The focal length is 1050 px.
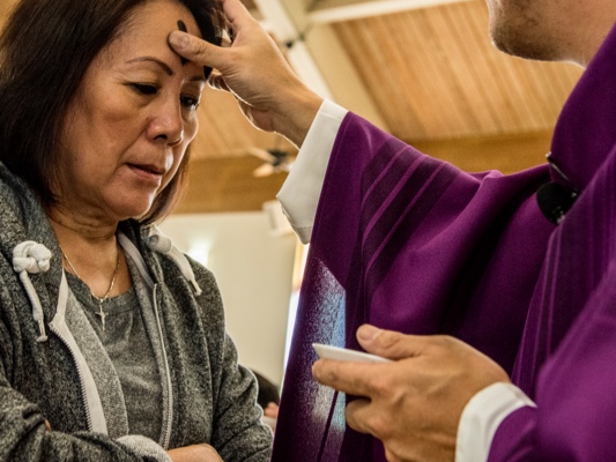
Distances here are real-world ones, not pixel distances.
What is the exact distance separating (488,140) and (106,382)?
9189 mm

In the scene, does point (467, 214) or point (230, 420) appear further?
point (230, 420)

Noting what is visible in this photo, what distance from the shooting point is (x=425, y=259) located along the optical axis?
1.49 meters

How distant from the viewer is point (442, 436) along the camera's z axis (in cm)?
100

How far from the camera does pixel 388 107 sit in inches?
421

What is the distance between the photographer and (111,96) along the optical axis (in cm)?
172

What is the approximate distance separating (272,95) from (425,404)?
0.87 m

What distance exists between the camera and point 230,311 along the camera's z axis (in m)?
11.9

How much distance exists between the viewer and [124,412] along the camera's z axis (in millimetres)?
1555

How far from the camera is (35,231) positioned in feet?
5.30

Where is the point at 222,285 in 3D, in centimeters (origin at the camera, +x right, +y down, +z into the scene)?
(-98, 63, 1206)

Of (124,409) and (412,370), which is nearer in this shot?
(412,370)

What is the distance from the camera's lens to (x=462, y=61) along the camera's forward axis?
9.92 metres

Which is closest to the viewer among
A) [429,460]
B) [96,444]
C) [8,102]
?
[429,460]

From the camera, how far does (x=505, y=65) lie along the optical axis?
9.67 m

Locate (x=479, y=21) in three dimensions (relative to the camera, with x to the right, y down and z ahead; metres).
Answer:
(1.52, -1.87, 9.36)

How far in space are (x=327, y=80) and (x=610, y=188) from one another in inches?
356

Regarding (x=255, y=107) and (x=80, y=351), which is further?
(x=255, y=107)

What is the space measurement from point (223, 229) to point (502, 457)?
37.2 feet

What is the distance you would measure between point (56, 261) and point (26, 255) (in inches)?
2.2

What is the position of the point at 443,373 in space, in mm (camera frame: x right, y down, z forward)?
(128, 135, 1010)

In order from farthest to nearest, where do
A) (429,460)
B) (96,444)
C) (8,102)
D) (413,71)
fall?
(413,71) → (8,102) → (96,444) → (429,460)

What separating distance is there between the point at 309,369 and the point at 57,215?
52 cm
